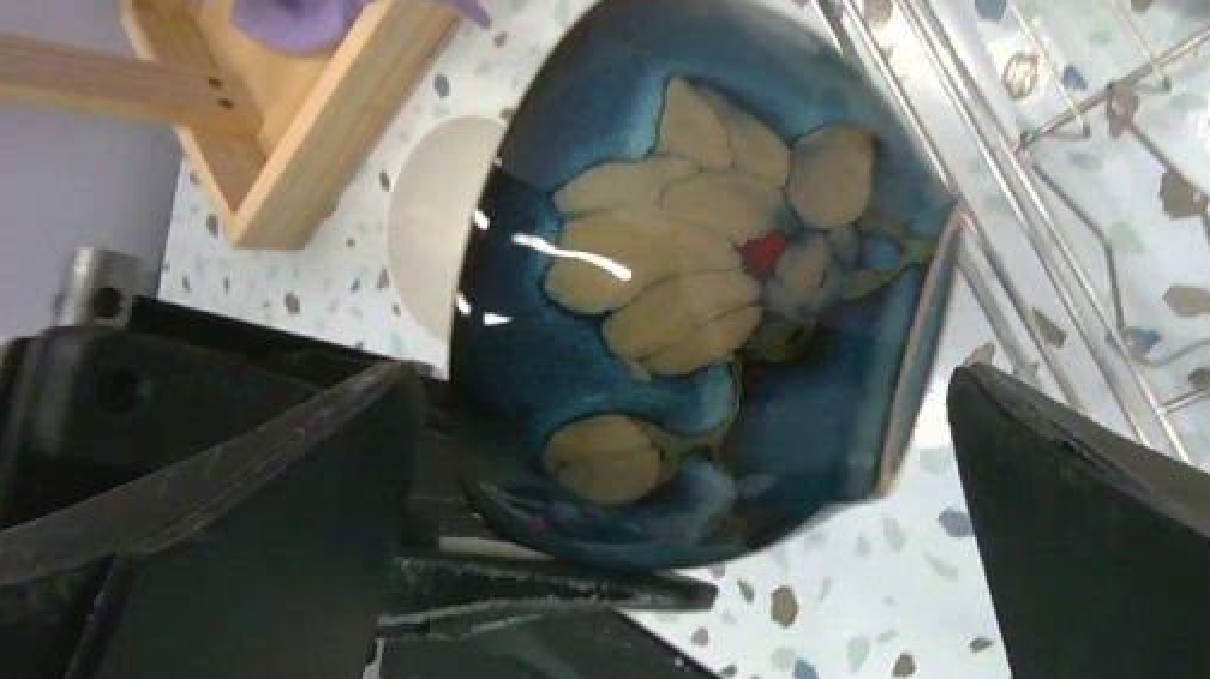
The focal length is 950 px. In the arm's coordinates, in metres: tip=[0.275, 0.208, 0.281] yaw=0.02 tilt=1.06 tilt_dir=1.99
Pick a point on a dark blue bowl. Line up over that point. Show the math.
Dark blue bowl: at (695, 310)
Spot straight below the gripper: (700, 376)
Gap right in the picture ~ 0.000 m
Gap up in the picture ~ 0.010 m
Picture right, in the arm's axes = (cos(yaw), sin(yaw)) = (cos(0.02), sin(0.02)) = (1.000, 0.020)
Picture up, in the arm's axes = (-sin(yaw), cos(yaw)) = (-0.020, 1.000)
Move = gap right * picture right + gap up * picture up = 0.000 * (1.000, 0.020) + 0.010 * (-0.020, 1.000) = (0.000, 0.010) m
Target = tip + move = (0.275, 0.208) + (0.000, 0.010) = (0.275, 0.218) m
Length of the move = sqrt(0.000**2 + 0.010**2) = 0.010 m
Lined up before moving (within 0.02 m)? 0.010 < 0.02, so yes
